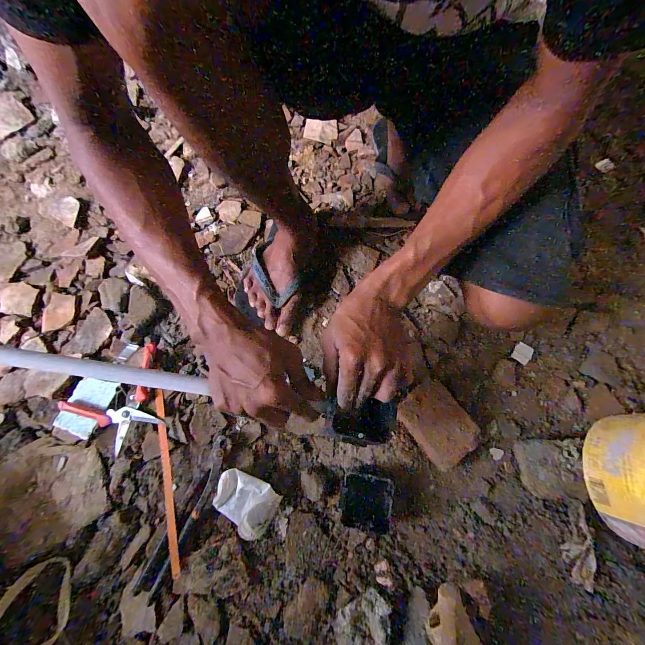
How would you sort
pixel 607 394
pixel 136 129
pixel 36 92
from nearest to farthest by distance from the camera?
1. pixel 136 129
2. pixel 607 394
3. pixel 36 92

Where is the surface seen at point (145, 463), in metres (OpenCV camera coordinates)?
(-0.278, 0.221, 0.467)

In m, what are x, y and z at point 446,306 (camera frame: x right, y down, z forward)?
(0.219, -0.028, 0.526)

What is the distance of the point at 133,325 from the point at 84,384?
0.404 ft

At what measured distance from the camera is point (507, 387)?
479 millimetres

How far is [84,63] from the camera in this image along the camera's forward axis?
0.248 metres

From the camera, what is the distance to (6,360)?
52.3 cm

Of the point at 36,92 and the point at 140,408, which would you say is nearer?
the point at 140,408

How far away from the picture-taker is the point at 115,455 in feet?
1.521

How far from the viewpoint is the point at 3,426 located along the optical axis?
0.480 metres

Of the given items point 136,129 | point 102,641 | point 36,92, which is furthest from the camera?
point 36,92

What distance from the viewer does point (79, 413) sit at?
0.480 metres

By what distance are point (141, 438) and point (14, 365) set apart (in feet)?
0.909

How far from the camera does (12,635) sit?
36.7 centimetres

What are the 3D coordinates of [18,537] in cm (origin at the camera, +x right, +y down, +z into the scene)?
(-41.7, 29.5, 40.9)

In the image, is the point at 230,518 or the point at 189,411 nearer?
the point at 230,518

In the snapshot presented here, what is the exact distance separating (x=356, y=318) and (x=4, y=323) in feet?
2.175

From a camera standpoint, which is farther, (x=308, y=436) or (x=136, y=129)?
(x=308, y=436)

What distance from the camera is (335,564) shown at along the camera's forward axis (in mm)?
416

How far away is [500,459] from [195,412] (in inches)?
18.60

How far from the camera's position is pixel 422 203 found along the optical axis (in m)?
0.557

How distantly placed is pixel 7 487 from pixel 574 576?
0.785 meters

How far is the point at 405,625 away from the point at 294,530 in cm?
17.6
